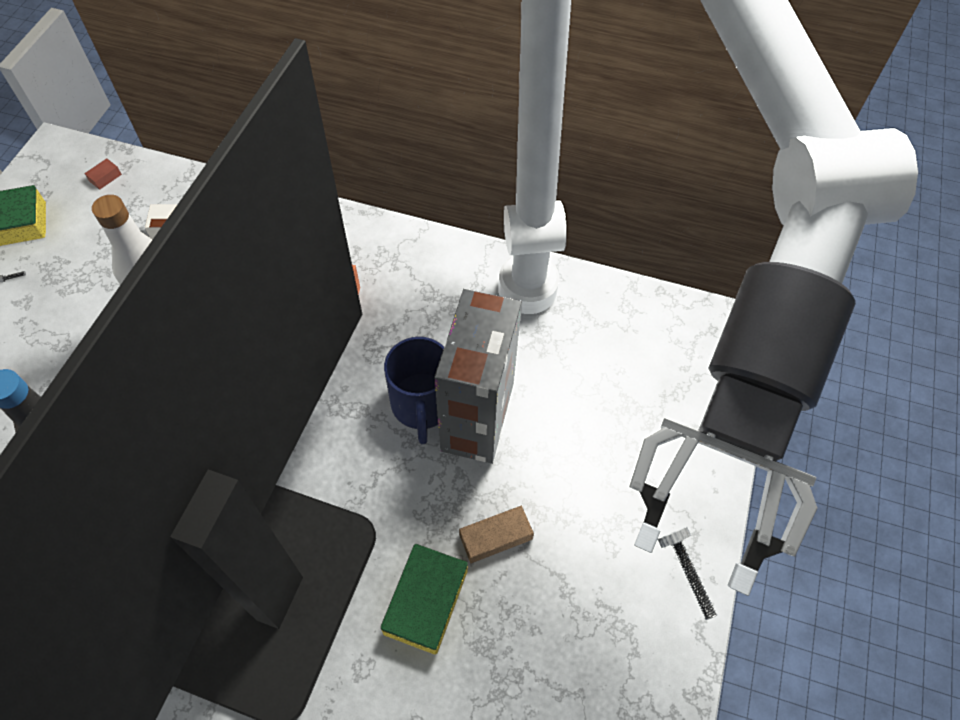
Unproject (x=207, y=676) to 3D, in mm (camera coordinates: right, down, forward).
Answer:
(-265, 308, 782)

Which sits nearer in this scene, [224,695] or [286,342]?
[286,342]

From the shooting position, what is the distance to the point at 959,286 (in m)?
1.972

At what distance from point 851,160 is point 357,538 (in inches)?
23.62

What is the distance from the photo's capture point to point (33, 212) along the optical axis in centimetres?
103.8

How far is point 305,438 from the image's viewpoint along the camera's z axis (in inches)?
36.23

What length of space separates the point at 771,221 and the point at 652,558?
52.8 centimetres

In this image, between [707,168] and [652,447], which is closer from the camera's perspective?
[652,447]

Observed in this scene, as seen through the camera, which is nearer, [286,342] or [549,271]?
[286,342]

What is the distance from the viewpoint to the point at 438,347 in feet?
2.927

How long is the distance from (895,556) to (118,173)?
1.583m

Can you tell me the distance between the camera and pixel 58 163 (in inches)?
44.37

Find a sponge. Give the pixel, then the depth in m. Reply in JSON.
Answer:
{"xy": [424, 599], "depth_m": 0.801}

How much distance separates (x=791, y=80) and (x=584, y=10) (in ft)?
1.665

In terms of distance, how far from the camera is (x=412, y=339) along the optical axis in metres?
0.890

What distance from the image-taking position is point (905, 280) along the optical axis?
1.980m

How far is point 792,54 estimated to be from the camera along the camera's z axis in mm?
485

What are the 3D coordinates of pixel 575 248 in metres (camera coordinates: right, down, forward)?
(0.154, -0.179, 1.293)

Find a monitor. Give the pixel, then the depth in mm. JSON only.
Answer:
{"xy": [162, 438], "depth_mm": 527}
